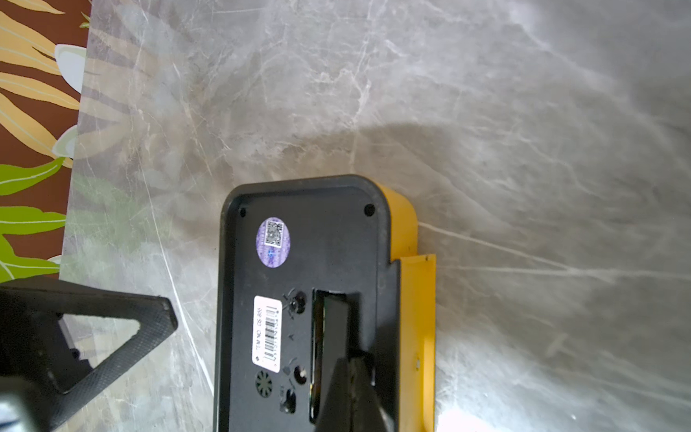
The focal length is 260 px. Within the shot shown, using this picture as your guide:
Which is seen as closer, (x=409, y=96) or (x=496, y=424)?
(x=496, y=424)

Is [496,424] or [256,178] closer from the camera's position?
[496,424]

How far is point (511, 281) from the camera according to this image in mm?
112

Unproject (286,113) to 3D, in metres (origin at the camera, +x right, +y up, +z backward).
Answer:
(-0.040, 0.065, -0.183)

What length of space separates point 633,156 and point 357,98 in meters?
0.122

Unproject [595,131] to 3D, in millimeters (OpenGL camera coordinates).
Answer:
(96, 30, -101)

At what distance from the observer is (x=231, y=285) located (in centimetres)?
14.6

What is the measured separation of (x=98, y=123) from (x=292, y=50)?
331mm

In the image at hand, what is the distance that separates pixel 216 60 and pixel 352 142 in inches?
6.21

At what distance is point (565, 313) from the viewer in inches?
4.03

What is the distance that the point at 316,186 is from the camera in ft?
0.381

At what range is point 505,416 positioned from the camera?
4.33 inches

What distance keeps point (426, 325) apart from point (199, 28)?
0.289 metres

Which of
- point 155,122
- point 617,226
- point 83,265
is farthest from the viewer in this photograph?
point 83,265

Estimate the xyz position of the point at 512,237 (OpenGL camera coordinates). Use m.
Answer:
(0.071, -0.009, -0.113)

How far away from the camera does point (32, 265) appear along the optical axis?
420 mm

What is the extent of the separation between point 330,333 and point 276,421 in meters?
0.055

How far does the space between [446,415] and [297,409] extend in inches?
2.72

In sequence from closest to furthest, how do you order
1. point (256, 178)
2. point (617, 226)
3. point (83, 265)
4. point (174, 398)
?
point (617, 226), point (256, 178), point (174, 398), point (83, 265)

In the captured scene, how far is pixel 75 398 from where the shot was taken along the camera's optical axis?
12.0cm

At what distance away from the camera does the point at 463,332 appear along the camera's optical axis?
0.120 m

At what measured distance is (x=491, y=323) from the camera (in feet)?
0.377
